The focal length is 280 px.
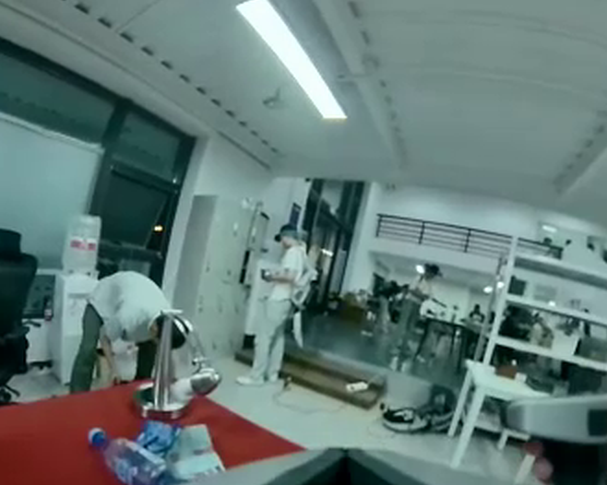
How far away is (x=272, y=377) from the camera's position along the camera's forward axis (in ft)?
8.843

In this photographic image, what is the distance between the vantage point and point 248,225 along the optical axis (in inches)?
132.77

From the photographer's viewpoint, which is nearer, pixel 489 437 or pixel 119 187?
pixel 489 437

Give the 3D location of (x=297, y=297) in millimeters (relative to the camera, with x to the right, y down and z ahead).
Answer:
(-60, 540, 2710)

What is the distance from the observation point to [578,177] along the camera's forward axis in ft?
6.455

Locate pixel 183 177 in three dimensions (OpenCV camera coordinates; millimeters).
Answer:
(-1428, -803, 3329)

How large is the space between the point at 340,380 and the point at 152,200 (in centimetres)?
295.4

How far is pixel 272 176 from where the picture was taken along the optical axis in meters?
4.343

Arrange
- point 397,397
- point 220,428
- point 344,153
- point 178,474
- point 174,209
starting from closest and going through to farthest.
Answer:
point 178,474 → point 220,428 → point 397,397 → point 174,209 → point 344,153

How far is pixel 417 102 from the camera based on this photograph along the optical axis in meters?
2.345

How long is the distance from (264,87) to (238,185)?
1.389 m

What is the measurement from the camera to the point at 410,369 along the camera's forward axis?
123.33 inches

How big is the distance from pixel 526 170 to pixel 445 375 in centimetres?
276.4

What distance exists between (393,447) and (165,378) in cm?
195.8

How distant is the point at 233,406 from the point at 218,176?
264.4cm

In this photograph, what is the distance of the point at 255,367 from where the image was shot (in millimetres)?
2643

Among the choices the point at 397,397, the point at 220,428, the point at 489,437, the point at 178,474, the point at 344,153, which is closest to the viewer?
the point at 178,474

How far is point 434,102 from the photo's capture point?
227.2 centimetres

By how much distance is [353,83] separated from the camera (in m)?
2.389

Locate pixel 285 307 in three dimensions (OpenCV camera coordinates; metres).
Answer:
(-0.185, 0.612, 2.624)

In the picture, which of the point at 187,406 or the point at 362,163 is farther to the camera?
the point at 362,163

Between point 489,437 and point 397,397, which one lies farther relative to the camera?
point 397,397

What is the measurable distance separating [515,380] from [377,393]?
4.895ft
